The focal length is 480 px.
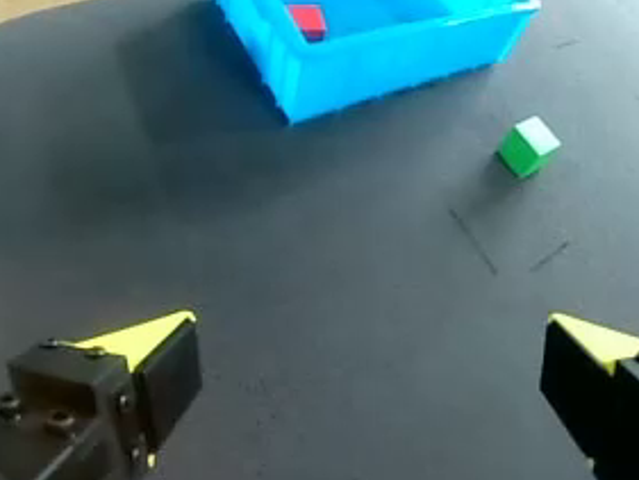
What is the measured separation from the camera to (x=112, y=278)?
0.806 feet

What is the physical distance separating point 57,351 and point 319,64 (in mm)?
227

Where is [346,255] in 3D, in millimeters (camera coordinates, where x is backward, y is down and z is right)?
(-277, 9, 16)

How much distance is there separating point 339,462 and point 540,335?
0.143m

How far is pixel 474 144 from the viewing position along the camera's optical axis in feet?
1.091

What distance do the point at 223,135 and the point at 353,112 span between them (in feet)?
0.304

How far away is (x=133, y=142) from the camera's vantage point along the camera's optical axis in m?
0.285

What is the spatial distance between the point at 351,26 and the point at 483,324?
0.254 meters

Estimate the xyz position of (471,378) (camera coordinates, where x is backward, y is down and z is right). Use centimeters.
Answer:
(-25.4, 8.1, 8.3)

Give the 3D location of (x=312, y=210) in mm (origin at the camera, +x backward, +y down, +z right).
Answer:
(-286, -18, -4)

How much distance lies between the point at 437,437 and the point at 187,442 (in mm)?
127

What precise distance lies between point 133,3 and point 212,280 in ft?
0.819

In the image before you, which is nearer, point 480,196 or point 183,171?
point 183,171

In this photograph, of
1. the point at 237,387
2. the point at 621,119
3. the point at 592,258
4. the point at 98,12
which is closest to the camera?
the point at 237,387

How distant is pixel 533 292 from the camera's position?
0.285m

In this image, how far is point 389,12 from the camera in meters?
0.381

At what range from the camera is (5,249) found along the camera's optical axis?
9.38 inches

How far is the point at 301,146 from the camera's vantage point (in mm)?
306

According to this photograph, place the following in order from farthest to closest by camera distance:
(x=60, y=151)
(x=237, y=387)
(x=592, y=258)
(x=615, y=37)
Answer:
(x=615, y=37), (x=592, y=258), (x=60, y=151), (x=237, y=387)

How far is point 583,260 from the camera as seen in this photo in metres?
0.301

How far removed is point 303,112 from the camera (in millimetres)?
306

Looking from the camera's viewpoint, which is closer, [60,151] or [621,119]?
[60,151]

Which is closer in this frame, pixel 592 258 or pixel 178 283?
pixel 178 283
